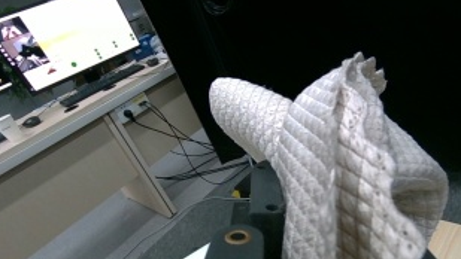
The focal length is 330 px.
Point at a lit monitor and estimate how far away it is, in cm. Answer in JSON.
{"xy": [57, 32], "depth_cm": 159.8}
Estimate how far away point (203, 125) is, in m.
1.58
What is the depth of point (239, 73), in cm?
145.4
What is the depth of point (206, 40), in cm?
138.4
